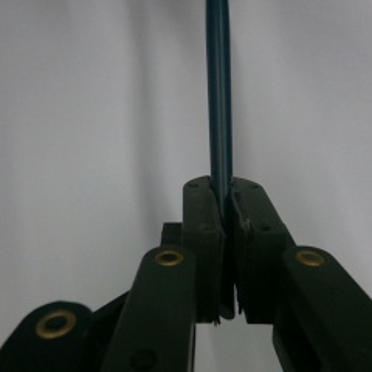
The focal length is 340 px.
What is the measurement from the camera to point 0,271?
0.394 ft

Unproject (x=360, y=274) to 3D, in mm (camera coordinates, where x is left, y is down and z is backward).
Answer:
(-71, 36, -136)

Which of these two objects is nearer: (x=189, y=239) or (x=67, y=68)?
(x=189, y=239)

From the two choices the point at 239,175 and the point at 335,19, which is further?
the point at 335,19

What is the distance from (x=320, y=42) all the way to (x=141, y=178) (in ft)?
0.403

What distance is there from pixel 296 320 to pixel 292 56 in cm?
14.5

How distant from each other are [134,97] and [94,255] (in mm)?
72

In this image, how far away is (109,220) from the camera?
0.131 meters

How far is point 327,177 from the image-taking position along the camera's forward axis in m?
0.150

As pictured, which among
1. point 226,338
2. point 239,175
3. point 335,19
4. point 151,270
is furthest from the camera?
point 335,19

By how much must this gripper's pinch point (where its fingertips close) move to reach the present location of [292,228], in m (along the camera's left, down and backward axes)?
(-0.033, 0.011, -0.027)

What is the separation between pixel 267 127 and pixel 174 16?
76 millimetres

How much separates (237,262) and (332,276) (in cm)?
2.3

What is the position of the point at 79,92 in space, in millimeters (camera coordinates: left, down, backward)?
(47, -42, -150)

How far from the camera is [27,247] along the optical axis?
12.4cm

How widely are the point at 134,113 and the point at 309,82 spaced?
8.9cm

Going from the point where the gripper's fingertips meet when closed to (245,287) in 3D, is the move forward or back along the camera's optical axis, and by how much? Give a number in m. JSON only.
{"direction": "back", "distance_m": 0.035}

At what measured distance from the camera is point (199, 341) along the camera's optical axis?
120 millimetres

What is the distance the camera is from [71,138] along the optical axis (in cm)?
14.1

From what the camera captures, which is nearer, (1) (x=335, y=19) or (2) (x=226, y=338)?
(2) (x=226, y=338)

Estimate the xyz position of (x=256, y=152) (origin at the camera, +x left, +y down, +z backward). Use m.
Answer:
(-0.031, -0.015, -0.150)

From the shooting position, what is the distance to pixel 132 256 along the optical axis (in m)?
0.128

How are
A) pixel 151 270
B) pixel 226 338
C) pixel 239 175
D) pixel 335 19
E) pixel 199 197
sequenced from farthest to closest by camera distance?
1. pixel 335 19
2. pixel 239 175
3. pixel 226 338
4. pixel 199 197
5. pixel 151 270

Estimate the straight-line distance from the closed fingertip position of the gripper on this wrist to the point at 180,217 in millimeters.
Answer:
27

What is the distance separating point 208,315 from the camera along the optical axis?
76 millimetres

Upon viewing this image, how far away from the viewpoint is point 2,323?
0.115 metres

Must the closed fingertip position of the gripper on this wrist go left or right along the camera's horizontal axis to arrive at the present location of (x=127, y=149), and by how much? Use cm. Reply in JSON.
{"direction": "left", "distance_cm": 3.5}
